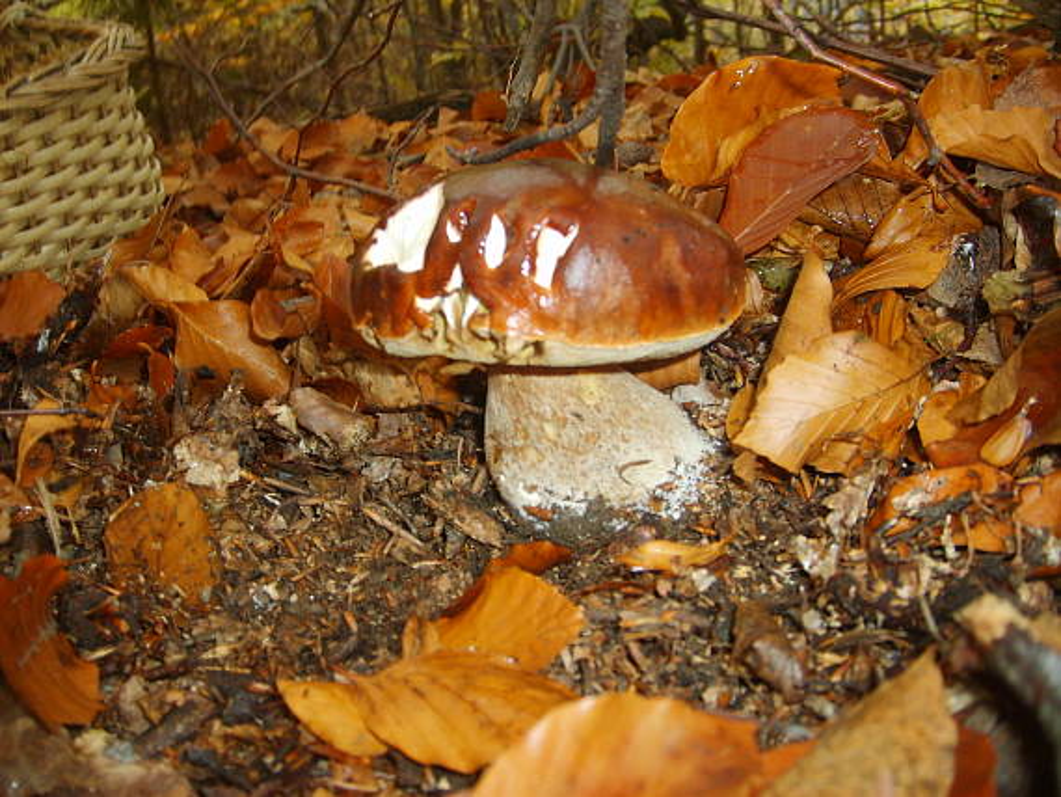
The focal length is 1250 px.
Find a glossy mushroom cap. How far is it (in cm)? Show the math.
Location: (546, 269)
Endpoints: (356, 269), (743, 269)
Size in the image = 743 - 356 = 387 px
Actual size ≈ 12.3 cm
Depth = focal length * actual size / size in the image = 1250 * 12.3 / 387 = 39.7 cm
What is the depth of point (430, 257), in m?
0.403
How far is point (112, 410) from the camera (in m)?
0.485
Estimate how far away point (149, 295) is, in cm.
51.7
